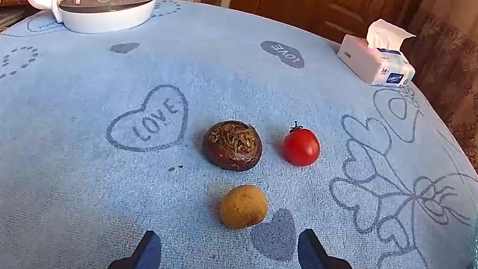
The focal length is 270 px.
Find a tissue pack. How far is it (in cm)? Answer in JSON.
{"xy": [377, 63], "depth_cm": 33.4}
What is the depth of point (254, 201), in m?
0.15
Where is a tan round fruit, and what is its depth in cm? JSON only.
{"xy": [242, 206], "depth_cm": 14.4}
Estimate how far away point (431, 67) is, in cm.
68.9
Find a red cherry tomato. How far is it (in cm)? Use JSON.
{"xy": [300, 146], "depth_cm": 19.3}
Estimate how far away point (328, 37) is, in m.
1.06
